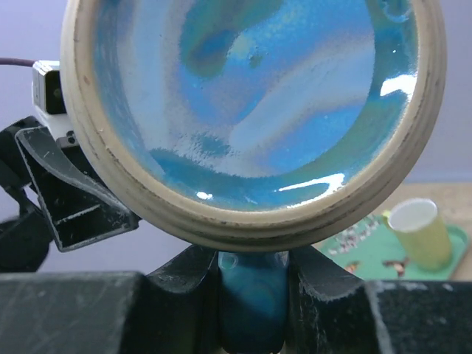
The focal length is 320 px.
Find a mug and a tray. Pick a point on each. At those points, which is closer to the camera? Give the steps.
Mug: pixel (414, 220), depth ~ 57.4 cm
Tray: pixel (363, 248), depth ~ 72.2 cm
Depths: 57.4 < 72.2
Answer: mug
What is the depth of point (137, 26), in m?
0.082
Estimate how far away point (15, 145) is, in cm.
31.3
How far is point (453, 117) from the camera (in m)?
0.685
